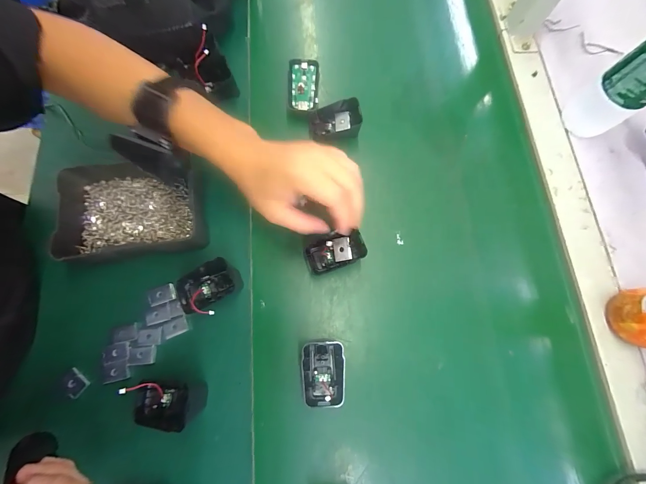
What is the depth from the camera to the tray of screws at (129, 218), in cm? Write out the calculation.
Opposite edges: (49, 245), (208, 232)
Physical size across the view: about 19.8 cm
Size in pixels = sqrt((208 - 49)^2 + (245 - 232)^2) = 160 px
Focal length: about 290 px
Depth = focal length * physical size / size in pixels = 290 * 19.8 / 160 = 35.9 cm
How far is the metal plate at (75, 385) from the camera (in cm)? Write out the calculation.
Opposite edges: (83, 374), (64, 394)
Physical size across the view: about 3.1 cm
Size in pixels = sqrt((83 - 64)^2 + (394 - 374)^2) = 28 px
Depth = focal length * physical size / size in pixels = 290 * 3.1 / 28 = 32.1 cm
